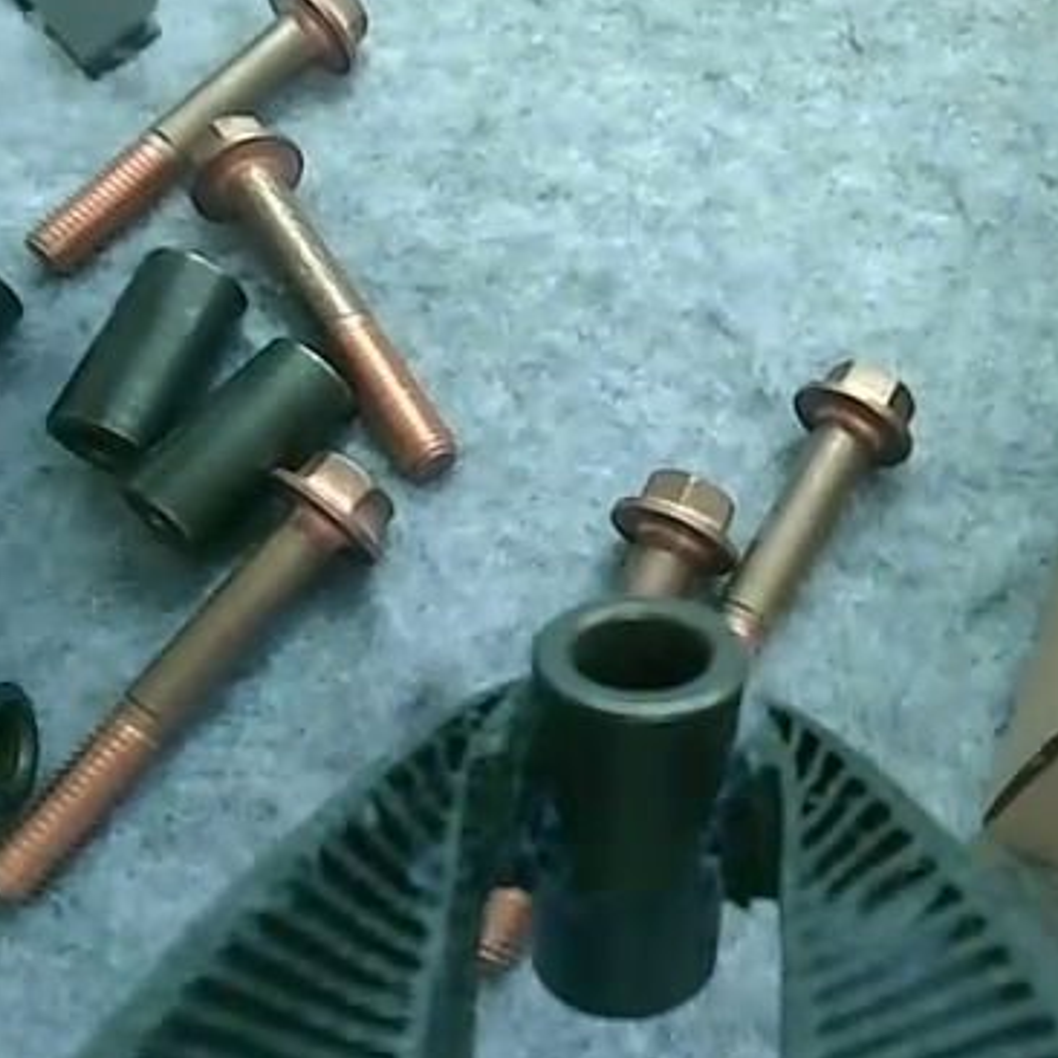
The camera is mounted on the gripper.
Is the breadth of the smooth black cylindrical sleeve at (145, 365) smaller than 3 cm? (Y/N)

Y

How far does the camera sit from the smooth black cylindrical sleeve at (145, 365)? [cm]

20.5 cm

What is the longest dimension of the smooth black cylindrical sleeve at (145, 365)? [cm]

3.7 cm

